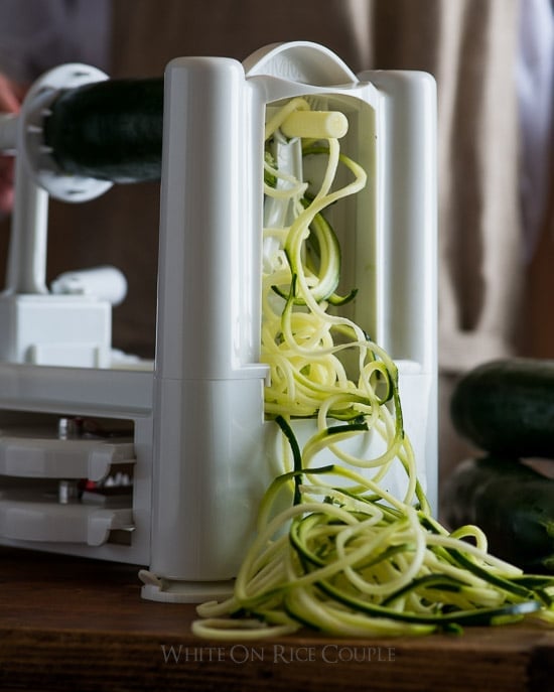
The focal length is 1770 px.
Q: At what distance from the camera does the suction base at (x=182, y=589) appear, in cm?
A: 73.6 cm.
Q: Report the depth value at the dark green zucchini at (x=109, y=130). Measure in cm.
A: 83.8 cm.
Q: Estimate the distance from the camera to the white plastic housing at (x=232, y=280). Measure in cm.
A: 73.4 cm.
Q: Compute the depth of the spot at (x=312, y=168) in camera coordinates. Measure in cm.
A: 80.0 cm.
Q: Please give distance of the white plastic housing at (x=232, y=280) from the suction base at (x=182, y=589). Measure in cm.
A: 13.0 cm.
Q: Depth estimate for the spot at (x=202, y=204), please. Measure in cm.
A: 72.7 cm.
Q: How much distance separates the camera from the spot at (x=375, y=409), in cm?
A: 75.1 cm.
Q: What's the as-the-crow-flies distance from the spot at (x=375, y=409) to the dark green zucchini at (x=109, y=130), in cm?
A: 19.7 cm.
